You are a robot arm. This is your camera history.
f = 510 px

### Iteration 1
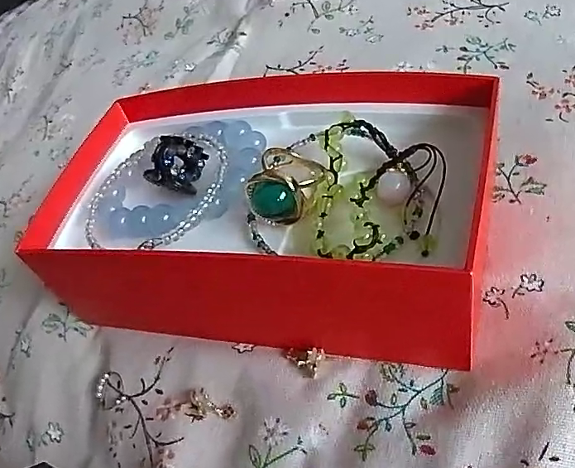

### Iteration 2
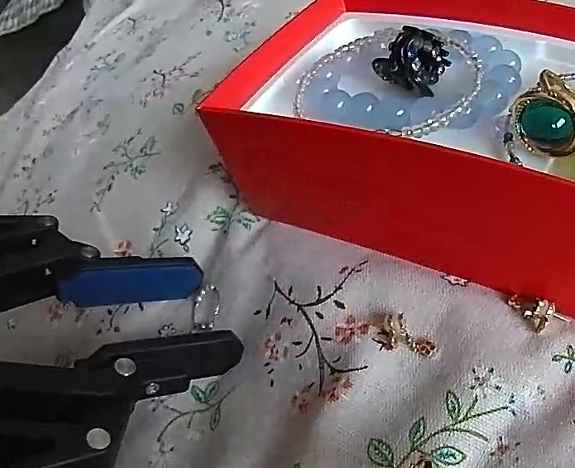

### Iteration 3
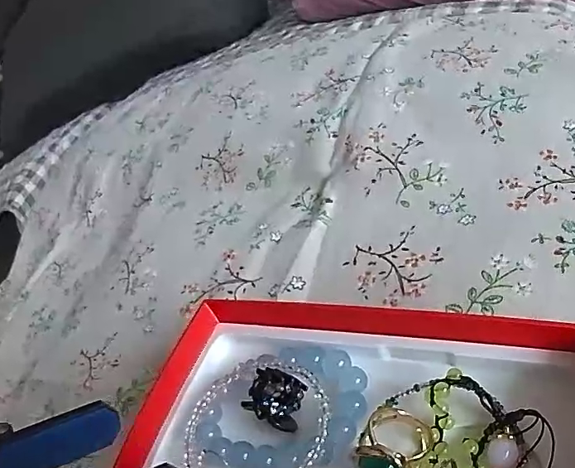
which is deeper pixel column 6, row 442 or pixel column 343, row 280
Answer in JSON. {"answer": "pixel column 343, row 280"}
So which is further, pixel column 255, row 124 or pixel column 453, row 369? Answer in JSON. {"answer": "pixel column 255, row 124"}
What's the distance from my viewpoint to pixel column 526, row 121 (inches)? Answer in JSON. {"answer_in": 12.0}
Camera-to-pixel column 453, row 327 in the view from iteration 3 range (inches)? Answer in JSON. {"answer_in": 7.1}
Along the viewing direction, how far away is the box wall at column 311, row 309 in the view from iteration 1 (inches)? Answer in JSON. {"answer_in": 6.2}
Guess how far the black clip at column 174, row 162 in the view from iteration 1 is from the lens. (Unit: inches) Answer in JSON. {"answer_in": 8.0}
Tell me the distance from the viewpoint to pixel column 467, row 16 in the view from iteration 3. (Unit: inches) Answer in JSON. {"answer_in": 17.0}
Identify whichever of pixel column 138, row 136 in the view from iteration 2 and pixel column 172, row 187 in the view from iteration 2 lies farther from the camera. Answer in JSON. {"answer": "pixel column 138, row 136 in the view from iteration 2"}
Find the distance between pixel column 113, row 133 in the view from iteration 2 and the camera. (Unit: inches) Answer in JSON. {"answer_in": 11.7}
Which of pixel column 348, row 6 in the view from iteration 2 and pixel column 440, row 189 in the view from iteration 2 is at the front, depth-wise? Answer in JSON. {"answer": "pixel column 440, row 189 in the view from iteration 2"}
